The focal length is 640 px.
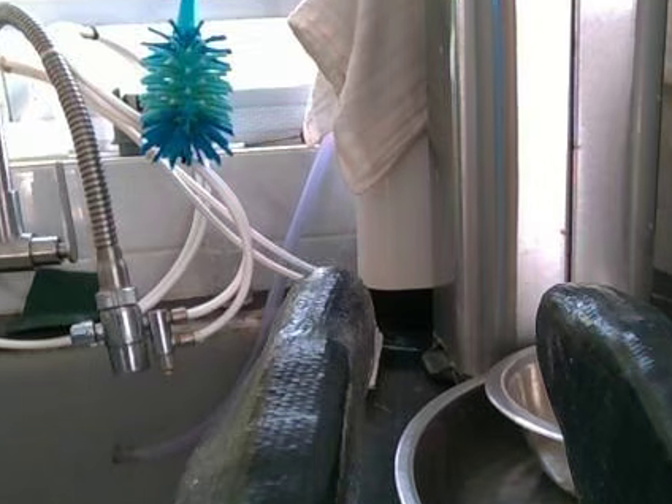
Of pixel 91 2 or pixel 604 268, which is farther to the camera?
pixel 91 2

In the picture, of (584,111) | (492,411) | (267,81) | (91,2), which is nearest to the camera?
(492,411)

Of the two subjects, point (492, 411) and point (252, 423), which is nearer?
point (252, 423)

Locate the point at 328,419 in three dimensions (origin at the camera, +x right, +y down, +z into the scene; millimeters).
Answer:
(-1, 16, 61)

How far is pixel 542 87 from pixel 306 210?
0.872 ft

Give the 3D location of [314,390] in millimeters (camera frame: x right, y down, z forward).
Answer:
(-2, 14, 64)

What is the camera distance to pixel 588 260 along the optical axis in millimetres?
321

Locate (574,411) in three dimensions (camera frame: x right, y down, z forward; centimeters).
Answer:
(3.2, 2.1, 8.3)

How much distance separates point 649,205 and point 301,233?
0.952 ft

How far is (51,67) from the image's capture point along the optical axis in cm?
39.7

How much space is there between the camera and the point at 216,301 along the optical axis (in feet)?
1.361

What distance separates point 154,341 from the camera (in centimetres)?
39.6

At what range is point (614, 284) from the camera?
1.071 ft

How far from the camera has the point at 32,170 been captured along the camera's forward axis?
51.9cm

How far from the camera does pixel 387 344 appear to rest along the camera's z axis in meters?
0.413

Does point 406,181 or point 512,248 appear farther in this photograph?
point 406,181

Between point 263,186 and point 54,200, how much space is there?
16.7 centimetres

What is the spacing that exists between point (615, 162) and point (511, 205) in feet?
0.181

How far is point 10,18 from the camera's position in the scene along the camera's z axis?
0.442 m

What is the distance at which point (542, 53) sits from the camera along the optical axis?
304 millimetres

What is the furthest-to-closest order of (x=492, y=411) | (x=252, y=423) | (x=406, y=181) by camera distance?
(x=406, y=181) > (x=492, y=411) > (x=252, y=423)

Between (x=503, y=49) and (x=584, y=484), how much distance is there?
0.869 ft

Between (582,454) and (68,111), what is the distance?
37.5 centimetres
